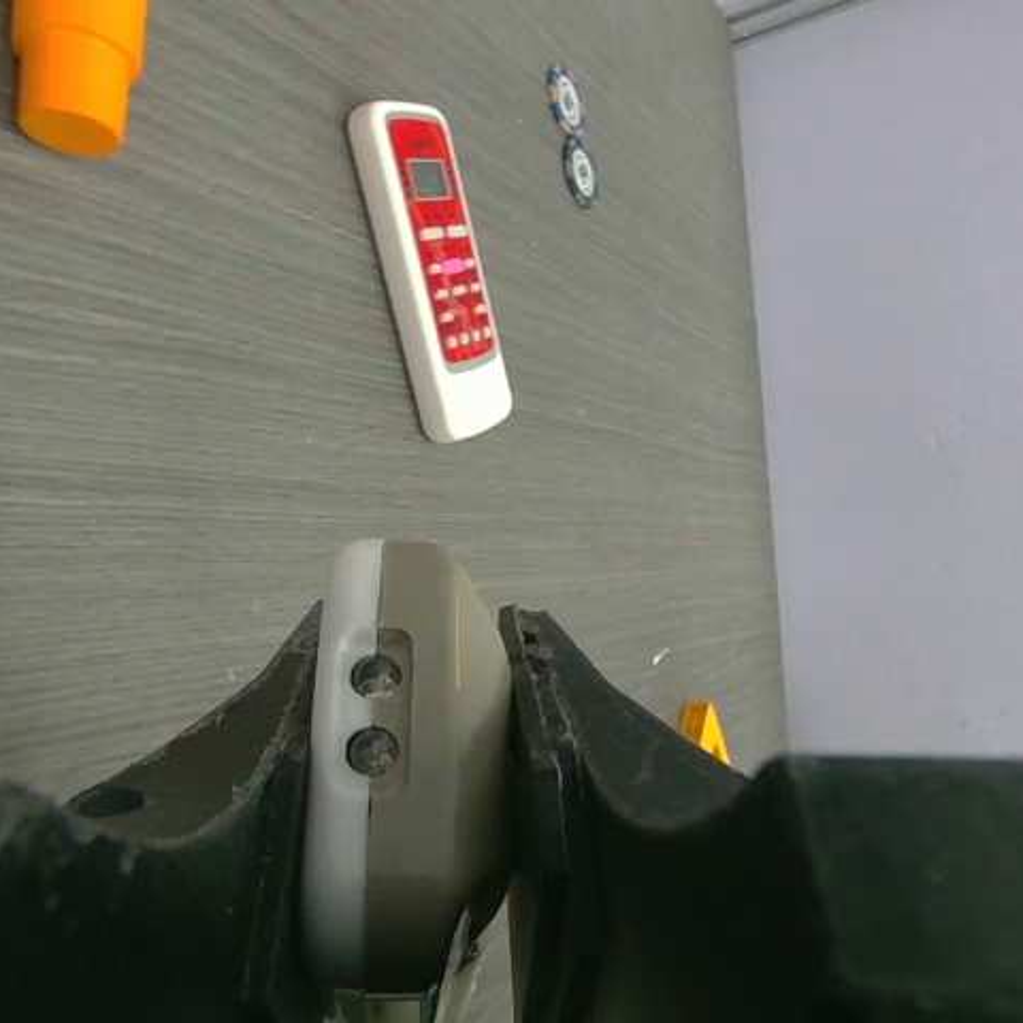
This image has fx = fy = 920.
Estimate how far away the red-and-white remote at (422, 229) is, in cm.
35.3
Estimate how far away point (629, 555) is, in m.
0.538
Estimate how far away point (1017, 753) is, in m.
0.732
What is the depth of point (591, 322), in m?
0.525
